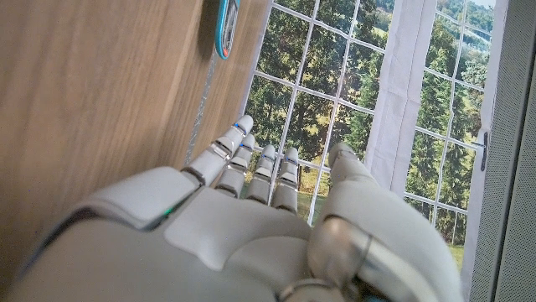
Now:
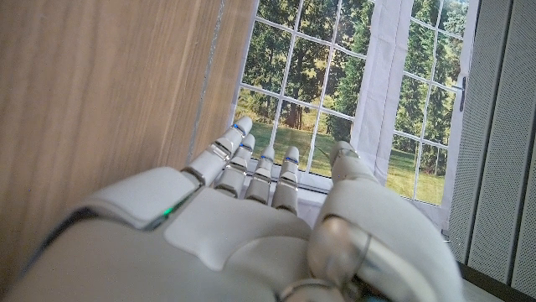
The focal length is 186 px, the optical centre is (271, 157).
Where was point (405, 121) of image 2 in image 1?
[418, 182]
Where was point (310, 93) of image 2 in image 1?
[310, 151]
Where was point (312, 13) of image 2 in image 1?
[316, 66]
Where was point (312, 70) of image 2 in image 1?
[314, 126]
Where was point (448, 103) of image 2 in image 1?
[467, 162]
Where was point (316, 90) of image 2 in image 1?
[317, 148]
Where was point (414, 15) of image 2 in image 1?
[428, 65]
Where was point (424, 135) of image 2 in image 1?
[439, 198]
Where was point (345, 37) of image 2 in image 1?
[351, 90]
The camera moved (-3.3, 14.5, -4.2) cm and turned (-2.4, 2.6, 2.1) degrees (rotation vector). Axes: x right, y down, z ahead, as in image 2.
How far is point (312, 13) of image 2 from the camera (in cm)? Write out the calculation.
Match in image 1: (316, 66)
Lens distortion: small, but non-square pixels can throw off triangulation
Depth by eye ≈ 59.8 cm
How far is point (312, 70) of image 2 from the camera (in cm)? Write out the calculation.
Match in image 1: (314, 126)
Lens distortion: small, but non-square pixels can throw off triangulation
Depth by eye ≈ 59.5 cm
